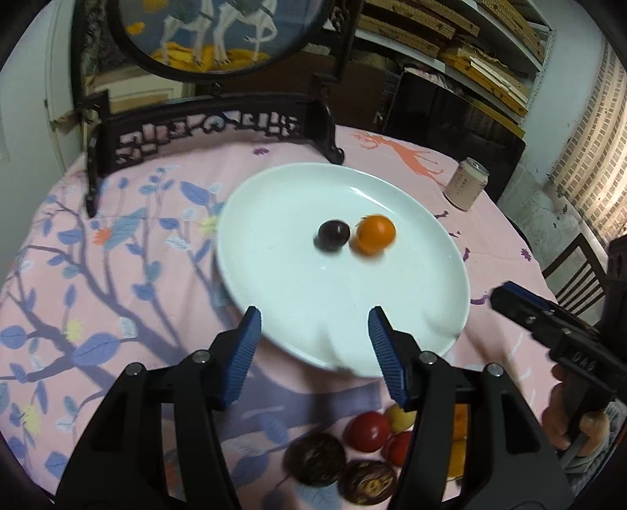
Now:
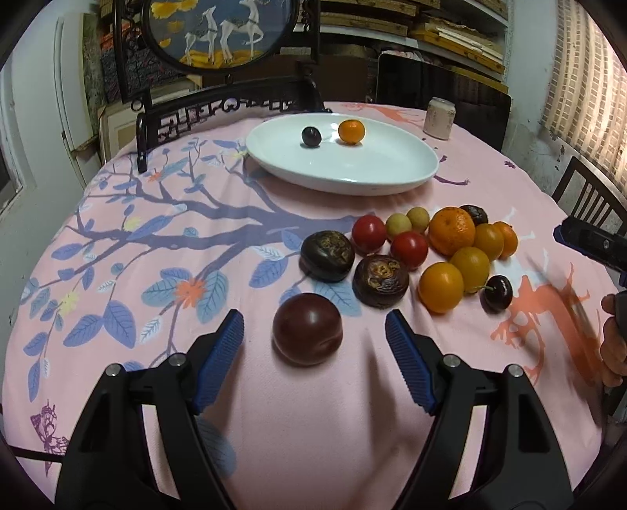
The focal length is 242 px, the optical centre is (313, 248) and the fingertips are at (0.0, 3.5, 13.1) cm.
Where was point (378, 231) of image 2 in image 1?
[381, 435]
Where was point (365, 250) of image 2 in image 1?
[359, 452]
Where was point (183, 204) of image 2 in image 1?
[131, 322]
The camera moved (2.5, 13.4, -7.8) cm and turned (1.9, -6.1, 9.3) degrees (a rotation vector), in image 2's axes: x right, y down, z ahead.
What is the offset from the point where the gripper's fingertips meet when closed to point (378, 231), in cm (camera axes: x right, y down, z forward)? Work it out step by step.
Same point in image 1: (381, 435)
Lens distortion: too large to triangulate
Depth by eye ~ 18.6 cm
Right of the camera ~ 5.2 cm
Down from the camera ~ -1.4 cm
Offset = (right, down, depth) - fingertips = (5.2, -1.4, 18.6) - (0.0, 3.5, 13.1) = (5.2, -4.9, 5.5) cm
If I closed now, would that point be between the fingertips? no
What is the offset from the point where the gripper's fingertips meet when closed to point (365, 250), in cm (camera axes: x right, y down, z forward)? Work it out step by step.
Same point in image 1: (359, 452)
Lens distortion: too large to triangulate
Depth by eye ~ 18.7 cm
Right of the camera = (x - centre x) * depth / focal length = (365 - 313) * 18.7 / 242 = 4.0 cm
Down from the camera = (y - centre y) * depth / focal length = (250 - 248) * 18.7 / 242 = 0.2 cm
Offset = (right, down, depth) - fingertips = (4.0, 0.2, 18.7) - (0.0, 3.5, 13.1) = (4.0, -3.3, 5.6) cm
If I closed now, would that point be between the fingertips? no
